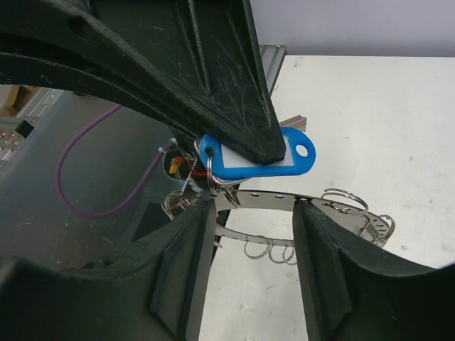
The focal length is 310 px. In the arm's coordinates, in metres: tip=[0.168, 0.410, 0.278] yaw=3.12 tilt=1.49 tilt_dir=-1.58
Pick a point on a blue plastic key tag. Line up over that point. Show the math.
Blue plastic key tag: at (233, 167)
Where the gripper would land: (253, 207)
Gap right in the picture ≈ 0.001 m
Gap up in the picture ≈ -0.003 m
Picture right, in the arm's axes = (cos(yaw), sin(yaw)) = (cos(3.12), sin(3.12)) = (-1.000, 0.022)
Picture up, in the arm's axes = (-sin(yaw), cos(yaw)) = (-0.022, -1.000)
Move = gap right × picture right + gap up × picture up = 0.001 × (-1.000, 0.022) + (-0.003) × (-0.022, -1.000) = (-0.001, 0.003) m
Target = tip + move = (0.168, 0.410) + (-0.001, 0.003) = (0.167, 0.413) m
Distance to move = √((-0.001)² + 0.003²) = 0.003 m
Lined up already (within 0.02 m)? 0.003 < 0.02, so yes
